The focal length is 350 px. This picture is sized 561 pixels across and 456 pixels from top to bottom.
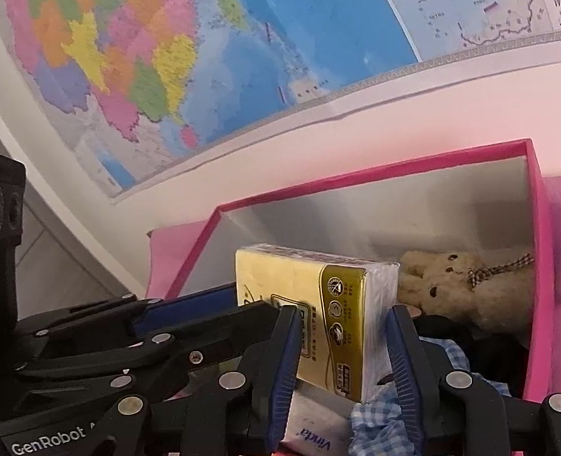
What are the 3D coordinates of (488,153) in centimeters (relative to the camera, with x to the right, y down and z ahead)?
(11.0, -4.1, 15.8)

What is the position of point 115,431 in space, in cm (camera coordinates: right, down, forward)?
(-4.0, 4.5, 6.3)

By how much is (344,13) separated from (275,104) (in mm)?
106

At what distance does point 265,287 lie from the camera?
14.7cm

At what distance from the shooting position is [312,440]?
14.0 centimetres

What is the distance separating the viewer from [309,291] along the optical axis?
128 mm

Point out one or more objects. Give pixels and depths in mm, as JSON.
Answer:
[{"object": "open pink box", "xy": [370, 175], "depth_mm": 214}, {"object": "yellow tissue pack", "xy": [320, 303], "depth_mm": 123}, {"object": "teddy bear", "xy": [460, 281], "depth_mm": 182}, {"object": "blue checked cloth", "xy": [387, 427], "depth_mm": 122}]

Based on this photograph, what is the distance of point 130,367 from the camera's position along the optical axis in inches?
3.76

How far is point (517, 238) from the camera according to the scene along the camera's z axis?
190 millimetres

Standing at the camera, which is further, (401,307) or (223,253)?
(223,253)

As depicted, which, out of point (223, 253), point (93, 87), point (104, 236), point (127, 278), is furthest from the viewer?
point (127, 278)

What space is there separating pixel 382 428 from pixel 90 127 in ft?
2.014

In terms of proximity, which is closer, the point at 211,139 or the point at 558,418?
the point at 558,418

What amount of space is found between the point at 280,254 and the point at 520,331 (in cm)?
13.1

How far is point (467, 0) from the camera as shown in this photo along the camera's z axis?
0.444 feet

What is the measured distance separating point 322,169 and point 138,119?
26.6cm

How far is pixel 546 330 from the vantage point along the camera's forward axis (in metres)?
0.106

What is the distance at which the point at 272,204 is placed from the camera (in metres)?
0.295
